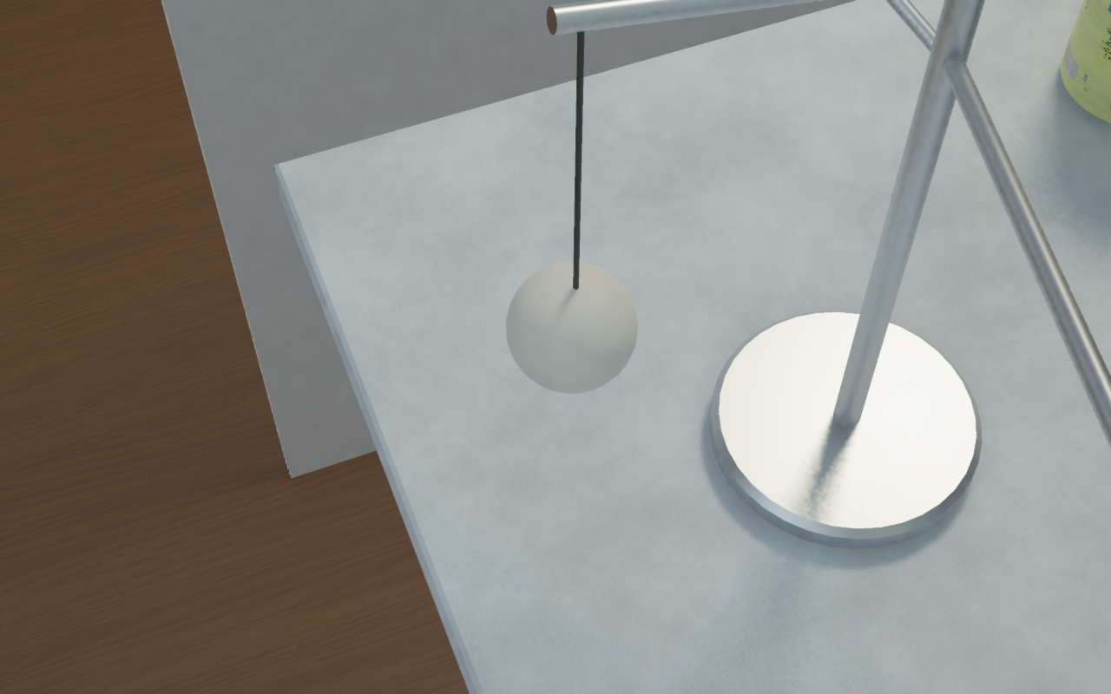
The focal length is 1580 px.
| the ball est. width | 4 cm |
